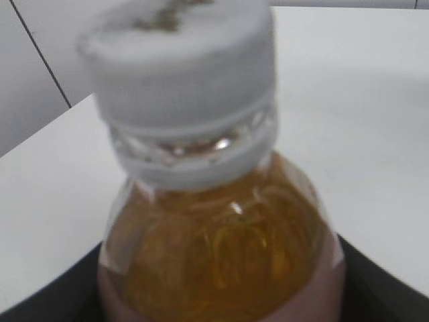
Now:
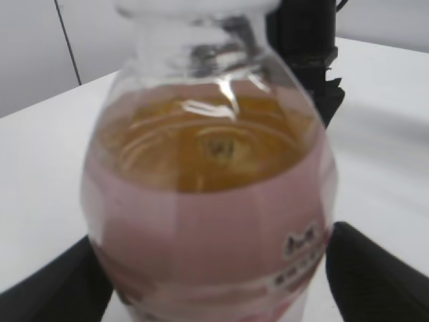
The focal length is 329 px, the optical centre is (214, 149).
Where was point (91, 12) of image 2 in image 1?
[64, 31]
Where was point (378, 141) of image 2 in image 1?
[376, 117]
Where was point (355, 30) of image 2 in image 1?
out of view
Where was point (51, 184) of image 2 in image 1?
[62, 223]
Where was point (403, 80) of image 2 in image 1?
[392, 42]
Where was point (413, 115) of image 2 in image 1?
[408, 79]
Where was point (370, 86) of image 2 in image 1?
[359, 55]
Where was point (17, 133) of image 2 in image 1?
[18, 174]
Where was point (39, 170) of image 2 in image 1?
[48, 209]
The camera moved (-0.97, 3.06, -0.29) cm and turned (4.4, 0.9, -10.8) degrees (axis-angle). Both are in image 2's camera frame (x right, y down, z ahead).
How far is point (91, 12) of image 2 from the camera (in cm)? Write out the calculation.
Match in image 1: (64, 31)
Lens distortion: small
With the camera's turn undone = (64, 31) rotated by (-4.4, -0.9, 10.8) degrees = (84, 32)
Disparity in y = 32 - 12 = 20 px
Pixels from centre = 32 - 149 = -117 px
Depth = (focal length * move down - pixels from centre * move ahead) / disparity = (329 * 3.06 - (-117) * (-0.29)) / 20 = (1006.74 - 33.93) / 20 = 972.81 / 20 = 48.6 cm
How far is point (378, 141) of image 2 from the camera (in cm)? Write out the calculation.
Match in image 1: (376, 117)
Lens distortion: small
With the camera's turn undone = (376, 117) rotated by (-4.4, -0.9, 10.8) degrees = (370, 172)
Disparity in y = 172 - 141 = 31 px
Pixels from centre = 172 - 149 = 23 px
Depth = (focal length * move down - pixels from centre * move ahead) / disparity = (329 * 3.06 - 23 * (-0.29)) / 31 = (1006.74 - (-6.67)) / 31 = 1013.41 / 31 = 32.7 cm
